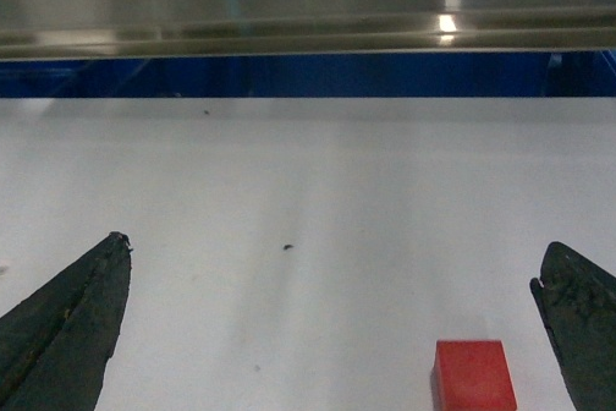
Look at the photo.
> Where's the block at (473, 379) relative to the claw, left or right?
right
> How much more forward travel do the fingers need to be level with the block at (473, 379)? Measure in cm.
Approximately 7.6 cm.
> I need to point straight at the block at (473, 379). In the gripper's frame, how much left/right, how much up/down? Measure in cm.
Right by 8.1 cm, then down by 15.4 cm.
